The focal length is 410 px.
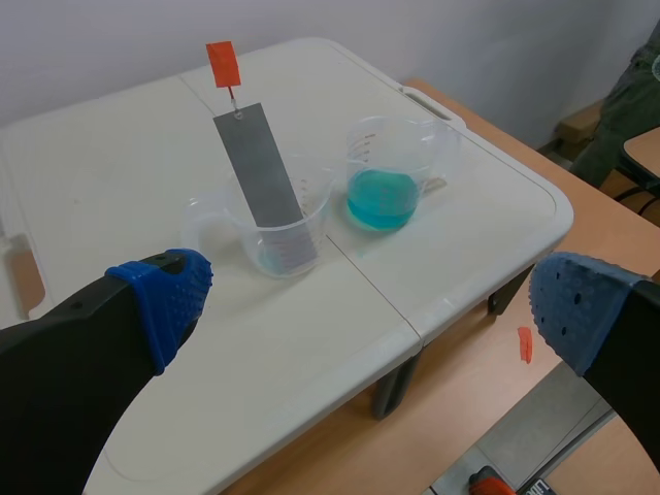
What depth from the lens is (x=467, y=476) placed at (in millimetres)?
1099

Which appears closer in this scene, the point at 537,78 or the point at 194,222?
the point at 194,222

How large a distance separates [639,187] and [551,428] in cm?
72.6

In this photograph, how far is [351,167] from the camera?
42.0cm

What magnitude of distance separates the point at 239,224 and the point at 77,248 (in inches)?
7.64

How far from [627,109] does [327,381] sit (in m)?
1.109

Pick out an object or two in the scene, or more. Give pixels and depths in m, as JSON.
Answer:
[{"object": "plate", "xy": [265, 180], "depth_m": 0.372}]

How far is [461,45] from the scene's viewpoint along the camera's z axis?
1119 millimetres

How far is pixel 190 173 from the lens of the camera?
49.0 centimetres

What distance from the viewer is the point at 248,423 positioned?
0.312 m

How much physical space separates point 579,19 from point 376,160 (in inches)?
56.79

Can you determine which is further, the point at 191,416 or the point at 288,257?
the point at 288,257

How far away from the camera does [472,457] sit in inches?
44.47

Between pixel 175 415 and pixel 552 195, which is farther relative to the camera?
pixel 552 195

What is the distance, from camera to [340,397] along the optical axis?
0.327m

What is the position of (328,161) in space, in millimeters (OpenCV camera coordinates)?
(-6, -118, 508)

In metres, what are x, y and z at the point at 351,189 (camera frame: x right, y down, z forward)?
(0.018, -0.069, 0.422)

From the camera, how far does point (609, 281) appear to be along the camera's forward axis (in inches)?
3.14
